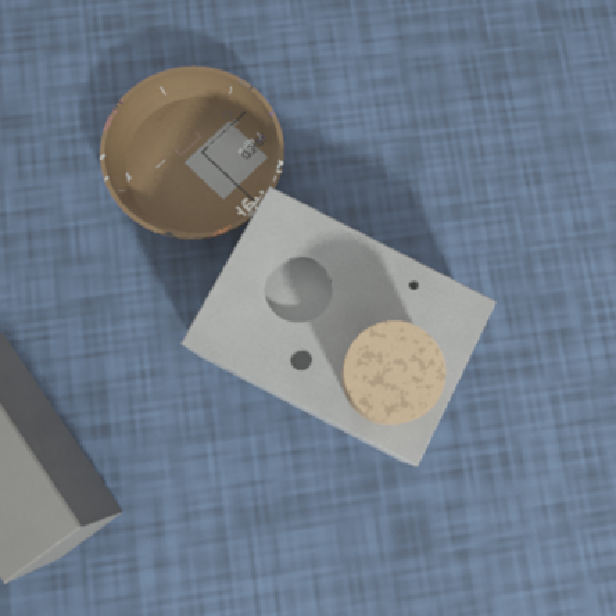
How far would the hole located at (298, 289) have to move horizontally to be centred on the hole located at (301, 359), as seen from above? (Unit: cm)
2.7 cm
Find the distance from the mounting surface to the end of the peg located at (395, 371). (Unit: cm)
2.7 cm
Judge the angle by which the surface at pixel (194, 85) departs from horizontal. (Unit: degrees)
71°
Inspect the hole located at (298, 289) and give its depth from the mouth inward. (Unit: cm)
0.6 cm
